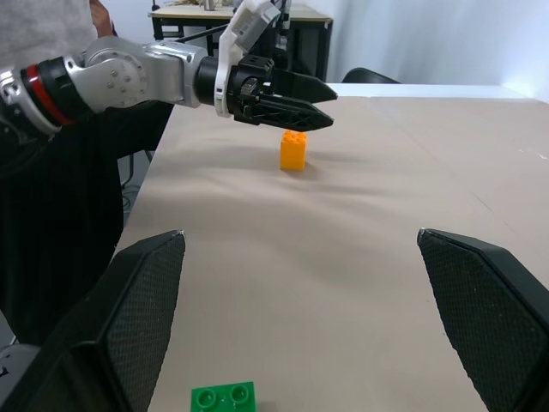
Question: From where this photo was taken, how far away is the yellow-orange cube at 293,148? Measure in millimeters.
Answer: Close to 399 mm.

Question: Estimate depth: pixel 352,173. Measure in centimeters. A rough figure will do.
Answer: It's roughly 41 cm from the lens.

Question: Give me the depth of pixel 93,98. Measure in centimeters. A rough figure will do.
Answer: I'd say 31 cm.

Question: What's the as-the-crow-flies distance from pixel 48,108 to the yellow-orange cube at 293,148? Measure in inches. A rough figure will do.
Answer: 10 in or so.

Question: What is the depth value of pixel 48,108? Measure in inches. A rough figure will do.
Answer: Estimated at 12 in.

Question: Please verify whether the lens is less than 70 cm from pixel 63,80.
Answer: Yes.

